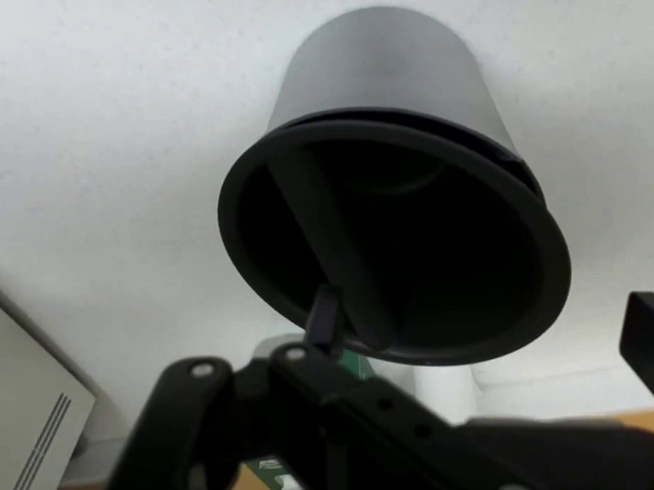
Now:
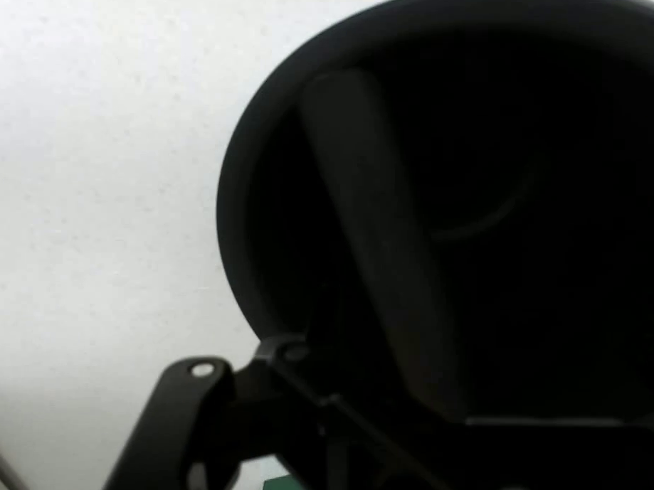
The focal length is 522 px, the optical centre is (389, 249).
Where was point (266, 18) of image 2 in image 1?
[242, 22]
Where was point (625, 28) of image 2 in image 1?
[446, 150]
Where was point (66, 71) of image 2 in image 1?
[83, 62]
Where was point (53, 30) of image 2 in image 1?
[70, 31]
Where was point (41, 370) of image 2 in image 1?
[82, 283]
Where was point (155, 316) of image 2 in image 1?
[169, 244]
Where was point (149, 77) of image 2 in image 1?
[150, 67]
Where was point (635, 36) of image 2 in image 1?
[452, 154]
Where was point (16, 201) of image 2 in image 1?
[51, 160]
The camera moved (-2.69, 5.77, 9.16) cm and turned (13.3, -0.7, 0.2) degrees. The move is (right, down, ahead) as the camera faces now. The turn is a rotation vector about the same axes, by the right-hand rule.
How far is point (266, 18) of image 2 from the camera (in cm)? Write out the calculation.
Match in image 1: (242, 22)
Lens distortion: small
With the camera's turn undone = (242, 22) rotated by (-13.3, 0.7, -0.2) degrees = (258, 156)
Shift in y = 156 - 18 = 138 px
Pixels from centre = 156 - 249 = -93 px
Depth = (focal length * move down - pixels from centre * move ahead) / shift = (522 * 5.77 - (-93) * 9.16) / 138 = (3011.94 - (-851.88)) / 138 = 3863.82 / 138 = 28.0 cm
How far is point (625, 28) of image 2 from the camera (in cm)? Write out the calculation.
Match in image 1: (446, 150)
Lens distortion: small
With the camera's turn undone = (446, 150) rotated by (-13.3, 0.7, -0.2) degrees = (451, 272)
Shift in y = 272 - 28 = 244 px
Pixels from centre = 272 - 249 = 23 px
Depth = (focal length * move down - pixels from centre * move ahead) / shift = (522 * 5.77 - 23 * 9.16) / 244 = (3011.94 - 210.68) / 244 = 2801.26 / 244 = 11.5 cm
